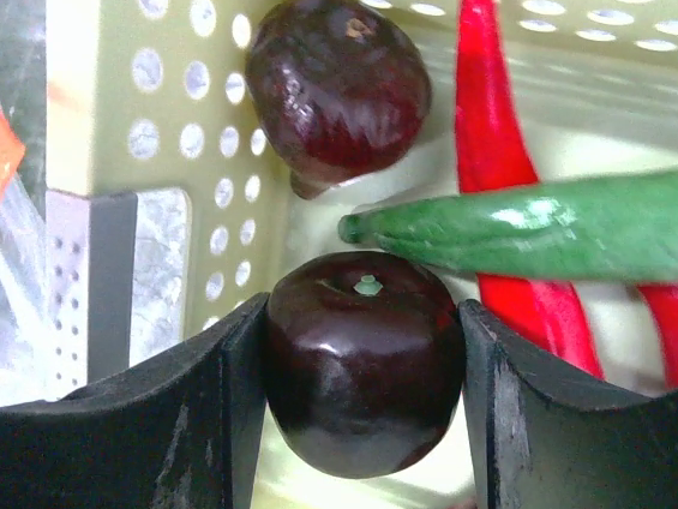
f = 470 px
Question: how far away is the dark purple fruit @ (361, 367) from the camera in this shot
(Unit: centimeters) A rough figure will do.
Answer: 11

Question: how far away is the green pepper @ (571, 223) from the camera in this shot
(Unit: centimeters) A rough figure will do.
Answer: 11

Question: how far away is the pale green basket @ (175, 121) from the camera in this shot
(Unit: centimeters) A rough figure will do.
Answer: 11

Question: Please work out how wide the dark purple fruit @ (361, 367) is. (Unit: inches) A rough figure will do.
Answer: 2

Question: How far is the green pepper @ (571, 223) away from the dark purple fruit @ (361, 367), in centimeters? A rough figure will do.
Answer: 6

